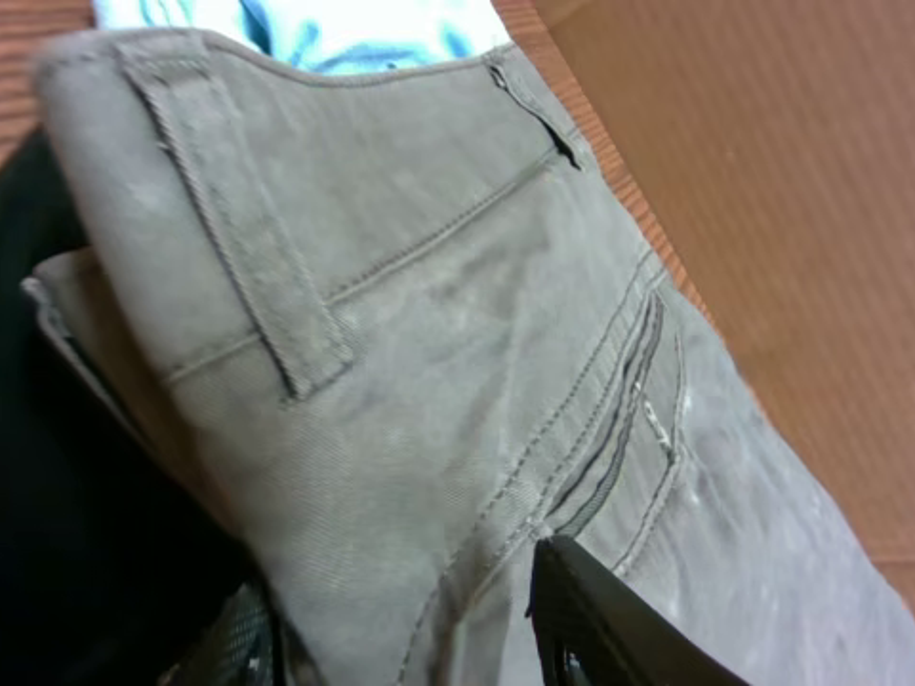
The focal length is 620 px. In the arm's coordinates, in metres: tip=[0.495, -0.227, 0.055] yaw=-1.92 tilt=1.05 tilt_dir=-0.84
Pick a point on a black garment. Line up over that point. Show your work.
Black garment: pixel (25, 564)
Where the gripper would land: (375, 570)
Gap right in the image ≈ -0.044 m
Gap up in the image ≈ 0.001 m
Image right, in the arm's axes = (cos(yaw), sin(yaw)) = (cos(-1.92), sin(-1.92)) = (-0.342, -0.940)
Image up, in the arm's axes = (-sin(yaw), cos(yaw)) = (0.940, -0.342)
Move = gap right · image right + gap up · image up = -0.044 · (-0.342, -0.940) + 0.001 · (0.940, -0.342) = (0.016, 0.041) m
Goal = tip + move = (0.495, -0.227) + (0.016, 0.041) = (0.511, -0.186) m
Distance to move = √(0.016² + 0.041²) = 0.044 m
Lined up to begin with (within 0.02 m)? 0.044 ≥ 0.02, so no
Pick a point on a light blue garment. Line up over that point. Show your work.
Light blue garment: pixel (334, 37)
Where the gripper would land: (375, 570)
Gap right in the image ≈ -0.007 m
Gap up in the image ≈ 0.135 m
Image right, in the arm's axes = (cos(yaw), sin(yaw)) = (cos(-1.92), sin(-1.92)) = (-0.342, -0.940)
Image up, in the arm's axes = (-sin(yaw), cos(yaw)) = (0.940, -0.342)
Move = gap right · image right + gap up · image up = -0.007 · (-0.342, -0.940) + 0.135 · (0.940, -0.342) = (0.129, -0.040) m
Goal = tip + move = (0.495, -0.227) + (0.129, -0.040) = (0.624, -0.267) m
Distance to move = √(0.129² + (-0.040)²) = 0.135 m
Lined up to begin with (within 0.02 m)? 0.135 ≥ 0.02, so no
